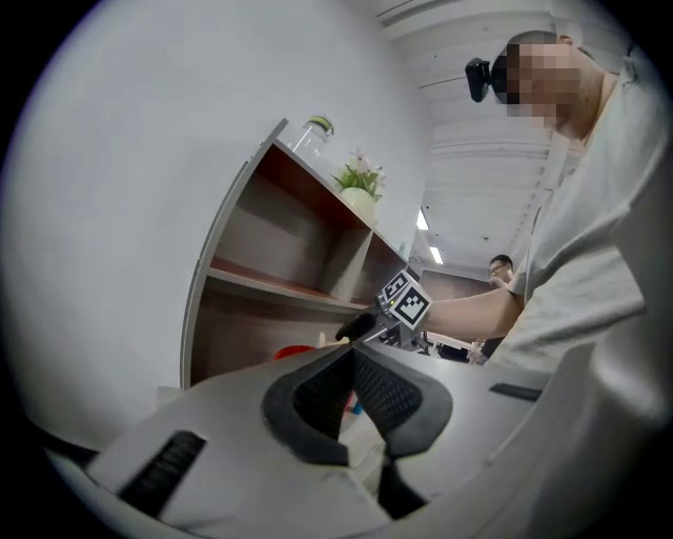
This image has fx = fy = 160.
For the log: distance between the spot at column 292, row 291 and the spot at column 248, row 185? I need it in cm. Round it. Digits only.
25
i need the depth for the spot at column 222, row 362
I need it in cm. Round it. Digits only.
30
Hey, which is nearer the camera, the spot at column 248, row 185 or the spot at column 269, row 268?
spot at column 248, row 185
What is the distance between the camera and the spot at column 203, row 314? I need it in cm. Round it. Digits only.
26
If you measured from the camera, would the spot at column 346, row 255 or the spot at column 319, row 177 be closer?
spot at column 319, row 177
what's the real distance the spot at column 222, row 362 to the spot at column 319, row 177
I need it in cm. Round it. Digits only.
47
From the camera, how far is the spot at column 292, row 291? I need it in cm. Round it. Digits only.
27
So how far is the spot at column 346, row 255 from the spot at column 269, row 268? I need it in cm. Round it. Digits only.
20
